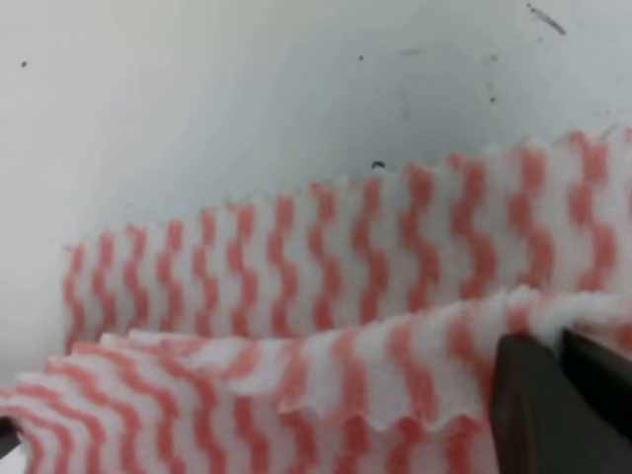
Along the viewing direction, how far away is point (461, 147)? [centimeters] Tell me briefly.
Estimated at 17.3 centimeters.
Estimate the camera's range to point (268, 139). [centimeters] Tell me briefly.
The camera is 20.1 centimeters from point (268, 139).
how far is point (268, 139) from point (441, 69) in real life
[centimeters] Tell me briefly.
It's about 5.9 centimeters.
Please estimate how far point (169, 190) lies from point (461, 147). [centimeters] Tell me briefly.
10.2 centimeters or so.
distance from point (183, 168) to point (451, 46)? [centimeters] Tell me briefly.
Roughly 9.8 centimeters.
